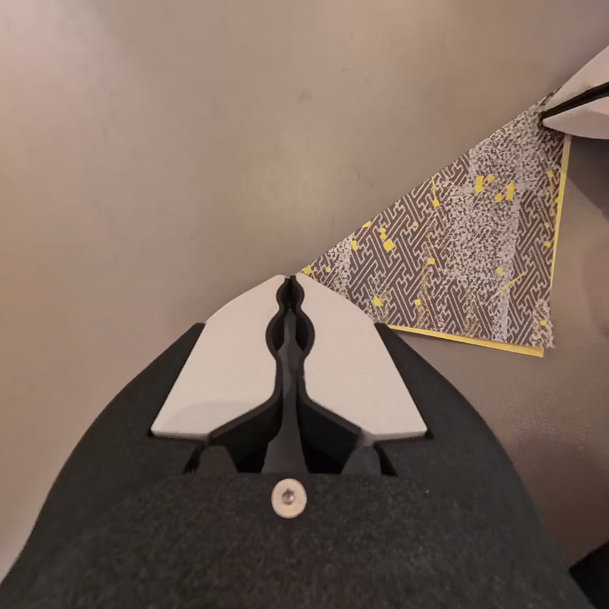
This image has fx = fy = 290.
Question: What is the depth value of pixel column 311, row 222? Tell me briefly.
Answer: Relative to the camera, pixel column 311, row 222 sits at a depth of 14.8 cm.

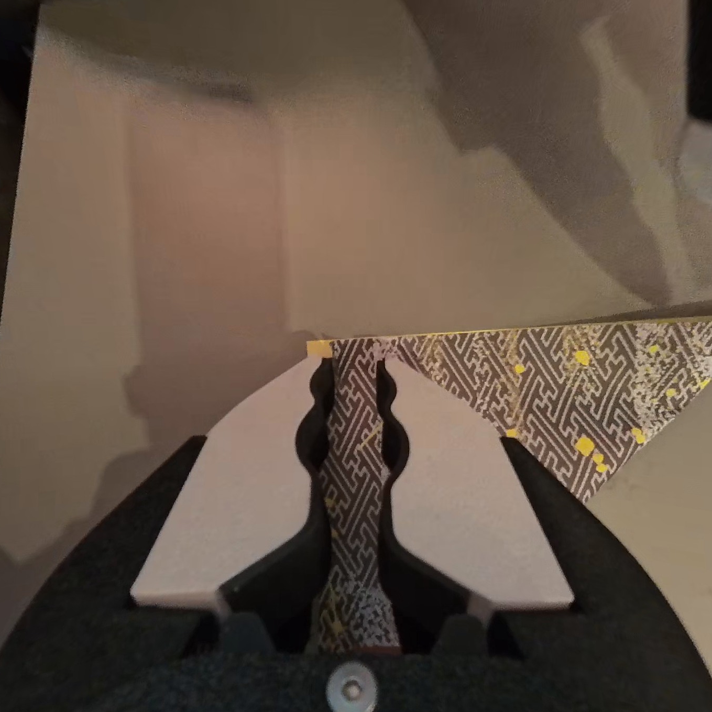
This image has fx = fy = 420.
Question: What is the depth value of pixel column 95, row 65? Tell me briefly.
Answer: Relative to the camera, pixel column 95, row 65 sits at a depth of 14.7 cm.

